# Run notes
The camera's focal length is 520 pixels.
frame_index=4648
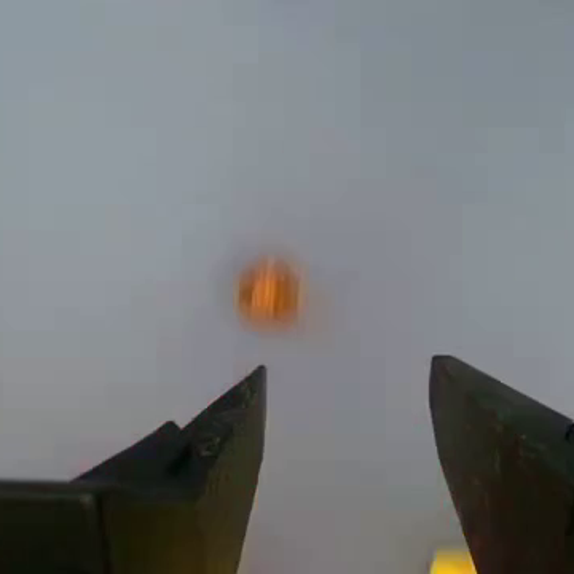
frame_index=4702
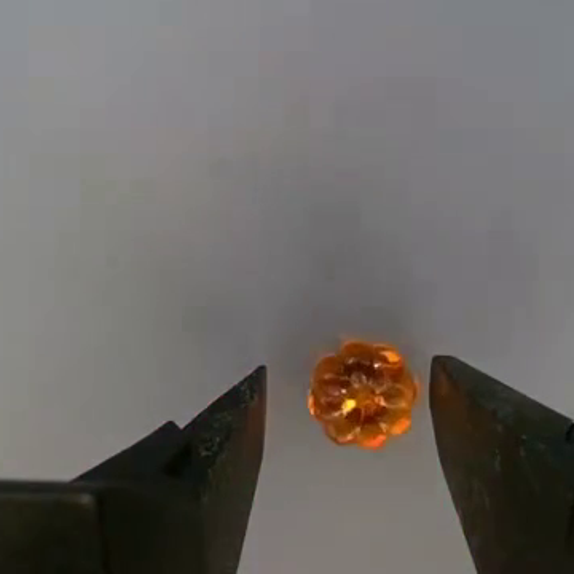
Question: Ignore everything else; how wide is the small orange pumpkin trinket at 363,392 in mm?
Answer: 23 mm

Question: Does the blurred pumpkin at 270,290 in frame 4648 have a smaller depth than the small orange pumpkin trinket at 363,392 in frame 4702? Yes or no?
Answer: No

